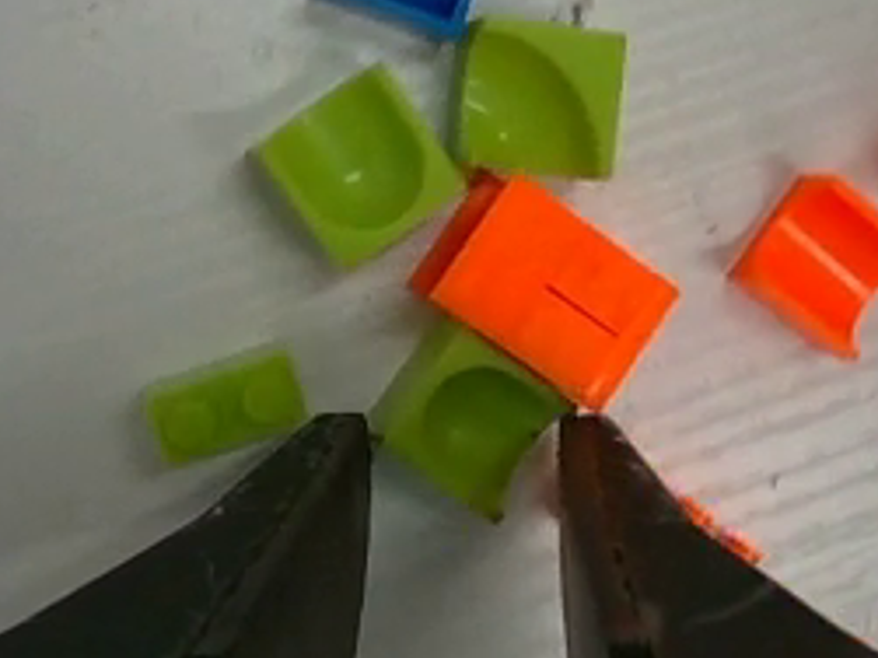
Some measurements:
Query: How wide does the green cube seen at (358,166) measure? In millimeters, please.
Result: 16
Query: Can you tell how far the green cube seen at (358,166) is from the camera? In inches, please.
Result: 5.6
